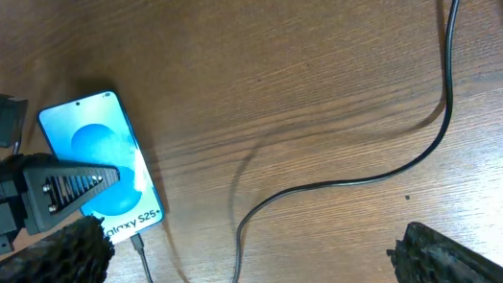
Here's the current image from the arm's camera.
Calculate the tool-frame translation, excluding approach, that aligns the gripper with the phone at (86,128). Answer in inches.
Left: 6.8 in, down: 2.6 in.
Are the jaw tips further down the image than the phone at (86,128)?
Yes.
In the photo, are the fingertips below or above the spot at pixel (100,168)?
Below.
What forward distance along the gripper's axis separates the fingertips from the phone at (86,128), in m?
0.212 m.
